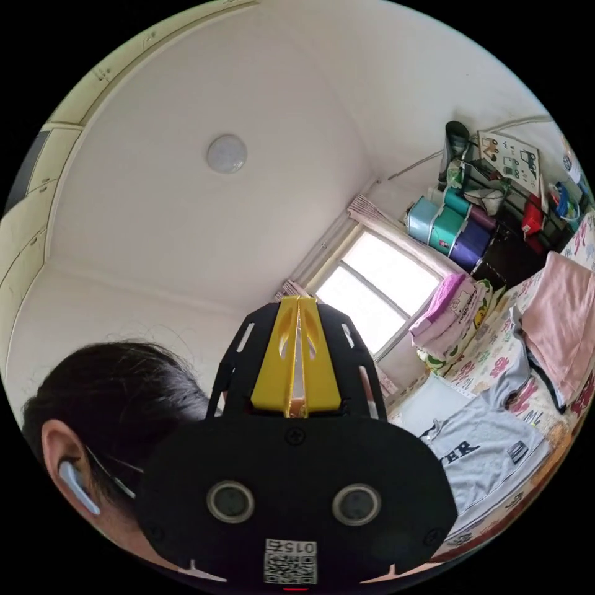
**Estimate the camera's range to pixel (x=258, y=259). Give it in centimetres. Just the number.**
286.8

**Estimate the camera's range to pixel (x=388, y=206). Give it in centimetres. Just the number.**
264.8

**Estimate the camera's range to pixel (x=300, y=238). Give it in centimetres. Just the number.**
303.8

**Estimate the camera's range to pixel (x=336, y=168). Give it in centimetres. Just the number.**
235.9

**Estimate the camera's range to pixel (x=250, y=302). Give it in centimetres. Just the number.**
345.5

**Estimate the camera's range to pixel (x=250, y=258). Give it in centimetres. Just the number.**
277.6

